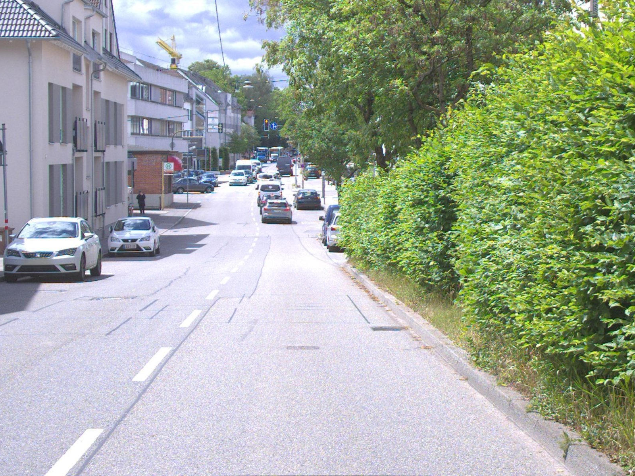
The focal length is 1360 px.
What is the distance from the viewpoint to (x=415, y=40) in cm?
2270

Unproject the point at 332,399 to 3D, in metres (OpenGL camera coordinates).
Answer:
(0.12, -1.34, -11.32)

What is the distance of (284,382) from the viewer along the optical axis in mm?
12399

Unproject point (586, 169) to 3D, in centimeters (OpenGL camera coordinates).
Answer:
(161, 41, -813)

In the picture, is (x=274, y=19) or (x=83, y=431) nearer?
(x=83, y=431)

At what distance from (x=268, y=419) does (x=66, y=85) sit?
133 ft

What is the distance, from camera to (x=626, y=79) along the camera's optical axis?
7677 millimetres

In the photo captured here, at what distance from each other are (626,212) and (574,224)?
1.01 metres

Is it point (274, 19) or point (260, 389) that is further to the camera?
point (274, 19)

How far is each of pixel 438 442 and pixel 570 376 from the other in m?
1.02

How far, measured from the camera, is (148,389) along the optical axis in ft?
39.6

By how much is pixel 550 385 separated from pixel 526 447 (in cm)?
102

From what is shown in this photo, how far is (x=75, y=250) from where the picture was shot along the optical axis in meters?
30.5

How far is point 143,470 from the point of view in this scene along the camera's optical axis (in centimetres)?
821

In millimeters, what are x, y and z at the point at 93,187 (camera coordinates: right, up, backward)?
(-9340, 2095, -56655)

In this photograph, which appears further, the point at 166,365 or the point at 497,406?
the point at 166,365

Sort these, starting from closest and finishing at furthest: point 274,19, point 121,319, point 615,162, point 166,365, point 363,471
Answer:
point 615,162 → point 363,471 → point 166,365 → point 121,319 → point 274,19

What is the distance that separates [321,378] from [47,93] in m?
35.9

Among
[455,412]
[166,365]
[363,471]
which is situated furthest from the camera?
[166,365]

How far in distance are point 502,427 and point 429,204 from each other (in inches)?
377

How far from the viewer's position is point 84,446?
9.01 meters

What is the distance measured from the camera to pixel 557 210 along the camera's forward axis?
8651mm

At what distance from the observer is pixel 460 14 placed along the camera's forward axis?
22712 millimetres
